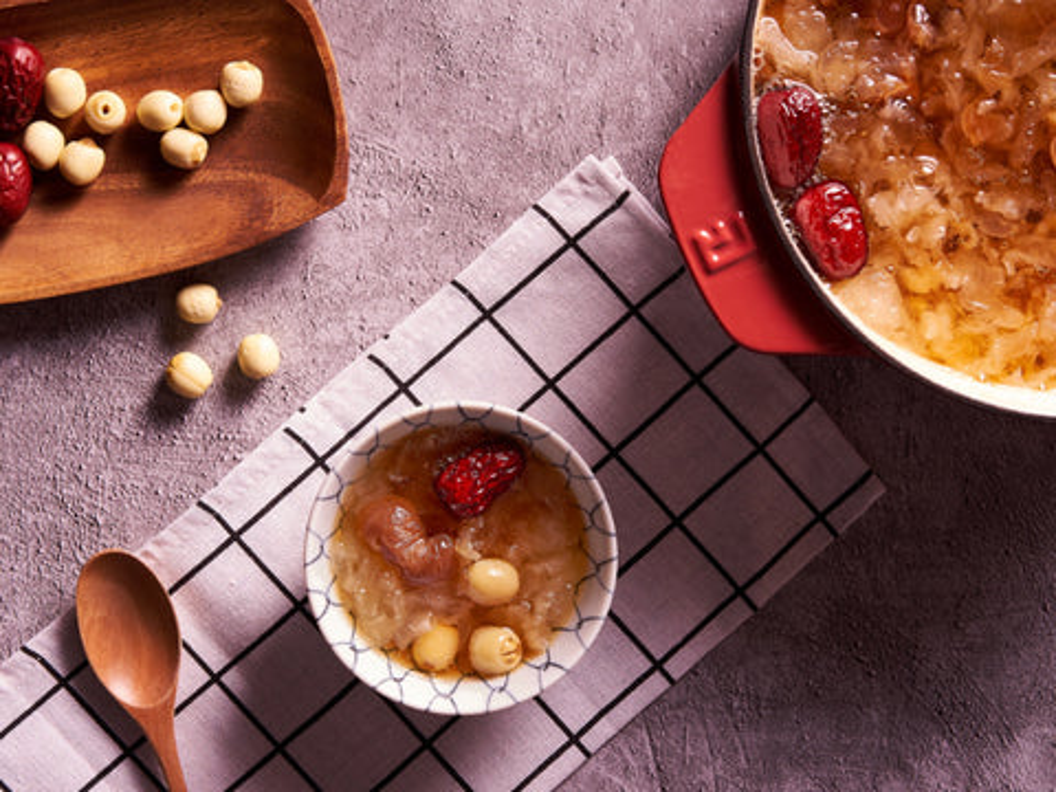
From this photo, how wide is the white patterned ceramic bowl seen at [460, 685], in m? Tell me briefly.
Answer:
Somewhere near 0.108 m.
What's the z-distance of the white patterned ceramic bowl seen at [460, 685] from the camera, in m? Answer in a sentence.
Answer:
I'd estimate 0.535 m.
